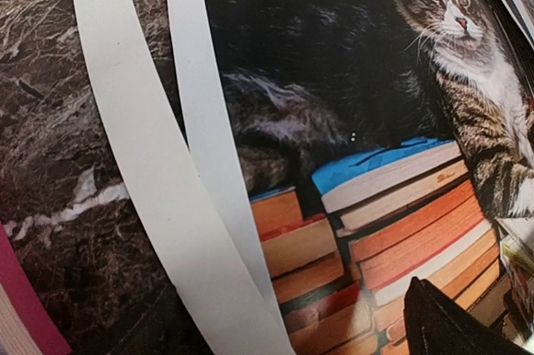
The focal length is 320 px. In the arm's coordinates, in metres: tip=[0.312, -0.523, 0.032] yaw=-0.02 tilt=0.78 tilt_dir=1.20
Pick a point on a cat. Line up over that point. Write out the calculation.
Cat: pixel (522, 177)
Spot straight below the gripper: (283, 296)
Offset right in the picture ≈ 0.153 m
Offset up in the picture ≈ 0.044 m
Picture right, in the arm's axes = (cos(yaw), sin(yaw)) = (cos(-0.02), sin(-0.02)) = (1.000, -0.020)
Picture up, in the arm's axes = (-sin(yaw), cos(yaw)) = (0.020, 1.000)
Move = offset right × picture right + offset up × picture up = 0.153 × (1.000, -0.020) + 0.044 × (0.020, 1.000) = (0.154, 0.041) m
Target = tip + move = (0.312, -0.523) + (0.154, 0.041) = (0.466, -0.482) m
Length of the move = √(0.154² + 0.041²) = 0.159 m
Already lined up (within 0.02 m)? 0.159 ≥ 0.02, so no
